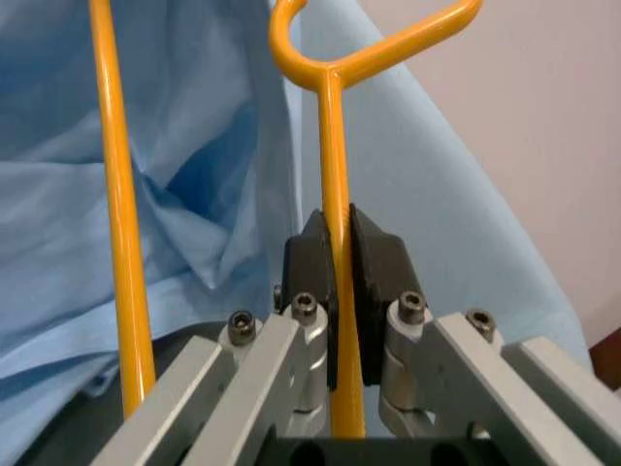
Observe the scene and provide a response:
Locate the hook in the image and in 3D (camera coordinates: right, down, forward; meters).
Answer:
(375, 56), at (0.031, -0.062, 0.145)

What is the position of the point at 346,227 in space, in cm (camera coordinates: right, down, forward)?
(1.5, -0.2, 12.5)

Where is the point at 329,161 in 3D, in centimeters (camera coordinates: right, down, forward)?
(0.9, -2.3, 13.2)

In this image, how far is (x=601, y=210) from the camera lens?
1.691ft

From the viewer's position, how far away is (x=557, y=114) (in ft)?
1.675

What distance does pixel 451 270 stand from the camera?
0.456 metres

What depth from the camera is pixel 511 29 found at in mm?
510

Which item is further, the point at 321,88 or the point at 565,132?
the point at 565,132

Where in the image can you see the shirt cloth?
[195,175]

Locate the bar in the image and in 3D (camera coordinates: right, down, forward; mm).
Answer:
[337, 242], at (11, 2, 123)

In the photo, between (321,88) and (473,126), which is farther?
(473,126)

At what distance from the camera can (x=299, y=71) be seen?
143 mm

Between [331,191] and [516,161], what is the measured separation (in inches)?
21.37

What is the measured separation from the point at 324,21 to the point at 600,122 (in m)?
0.455

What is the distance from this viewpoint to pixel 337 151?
133 millimetres

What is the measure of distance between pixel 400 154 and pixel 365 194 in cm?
6.5

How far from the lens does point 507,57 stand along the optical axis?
0.517 meters

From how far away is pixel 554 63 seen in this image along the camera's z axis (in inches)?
19.73

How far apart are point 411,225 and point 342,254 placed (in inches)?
14.52
